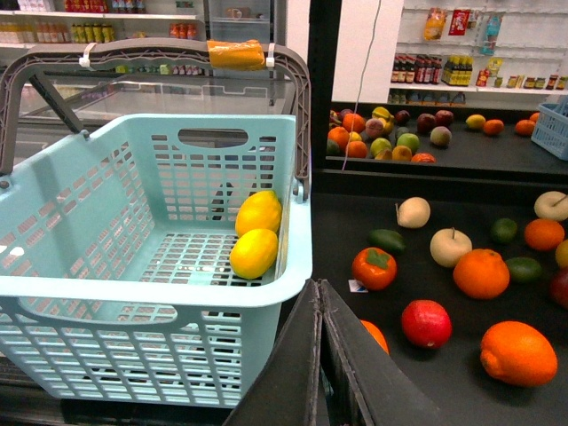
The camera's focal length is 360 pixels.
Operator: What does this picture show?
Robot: It shows a shopping basket holding two fruits beside a dark surface with more fruit laid out on it, in what looks like a grocery store.
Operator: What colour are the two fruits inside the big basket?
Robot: They are yellow-orange.
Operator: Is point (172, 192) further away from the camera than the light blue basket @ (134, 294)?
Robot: yep
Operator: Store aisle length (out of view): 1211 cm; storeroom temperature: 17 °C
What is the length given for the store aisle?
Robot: 1211 cm
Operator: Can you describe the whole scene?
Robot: A large plastic basket with a raised handle stands on the left with two fruits in it, and a dark gripper reaches in from the bottom. To the right, assorted round fruits are spread over a dark surface. Behind them are more fruit and shelves stocked with bottles, jars and packets.
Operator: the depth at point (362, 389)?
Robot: roughly 6.3 cm
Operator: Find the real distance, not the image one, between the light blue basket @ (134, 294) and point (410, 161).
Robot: roughly 115.6 cm
